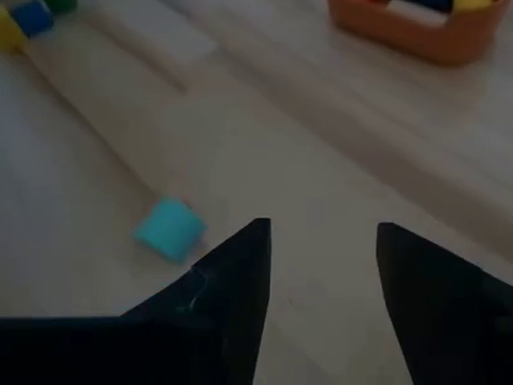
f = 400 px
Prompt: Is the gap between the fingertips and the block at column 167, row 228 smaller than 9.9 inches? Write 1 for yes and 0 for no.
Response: 1

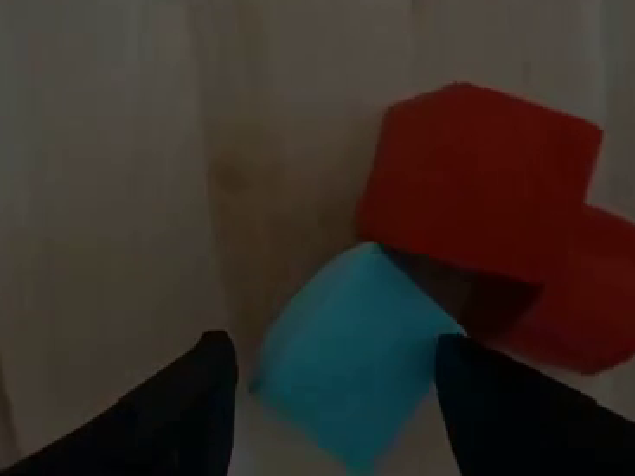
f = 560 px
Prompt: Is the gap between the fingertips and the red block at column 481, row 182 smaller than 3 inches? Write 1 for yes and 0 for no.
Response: 1

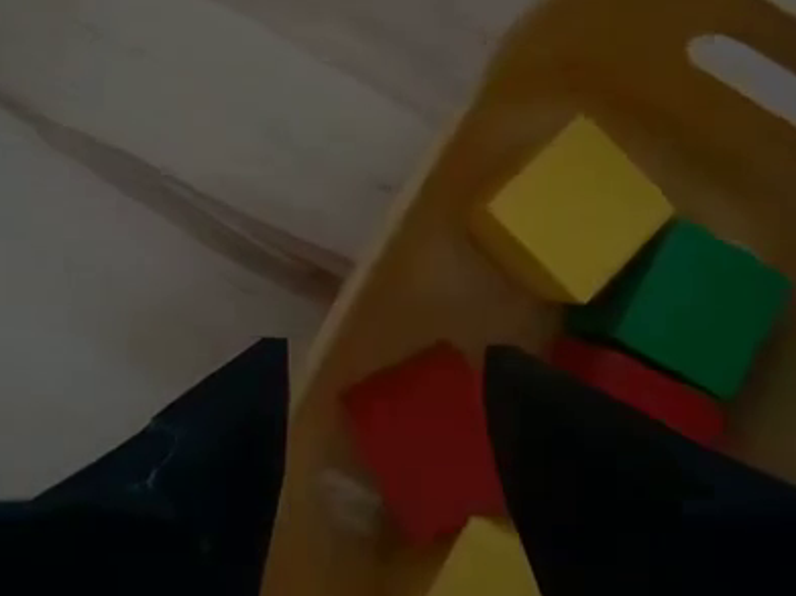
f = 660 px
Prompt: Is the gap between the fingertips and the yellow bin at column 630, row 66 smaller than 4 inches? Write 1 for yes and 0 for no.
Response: 1

